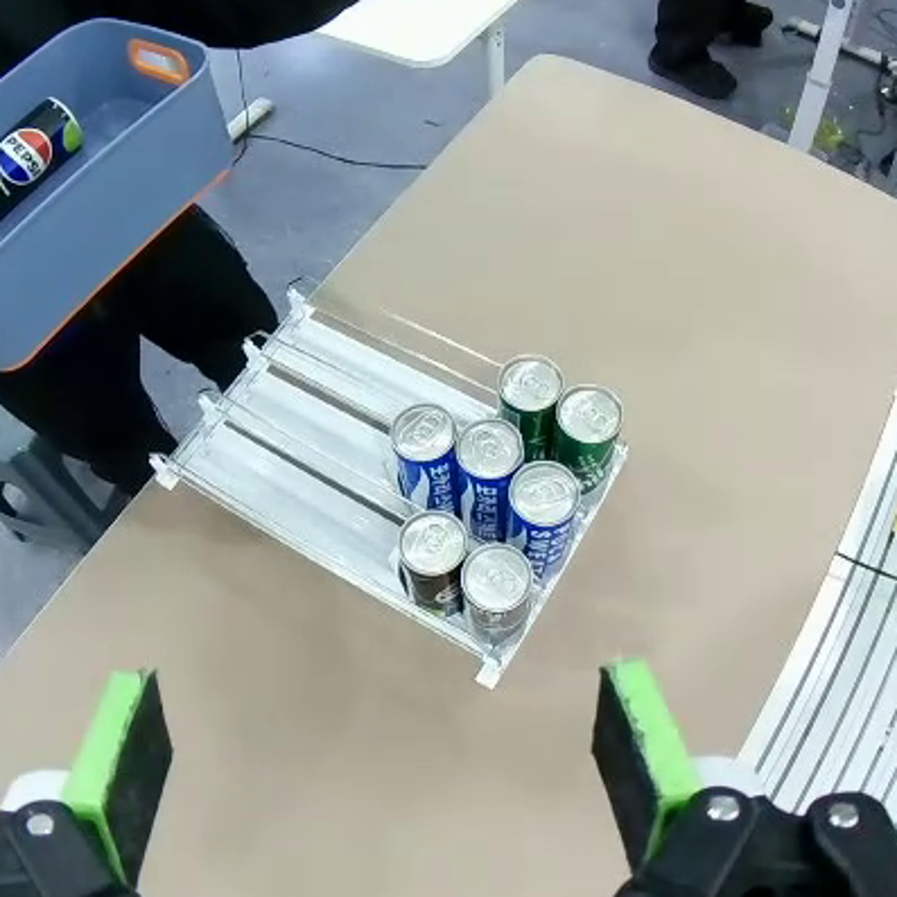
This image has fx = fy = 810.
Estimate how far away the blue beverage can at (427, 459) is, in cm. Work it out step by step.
Physical size ≈ 4.3 cm
Opposite edges: (398, 463), (454, 457)
Size in the image = √((454 - 398)² + (463 - 457)²) = 56 px
Depth = focal length × physical size / size in the image = 810 × 4.3 / 56 = 62.2 cm
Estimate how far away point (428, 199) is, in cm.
92.1
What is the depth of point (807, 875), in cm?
7.9
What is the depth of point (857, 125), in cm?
211.6
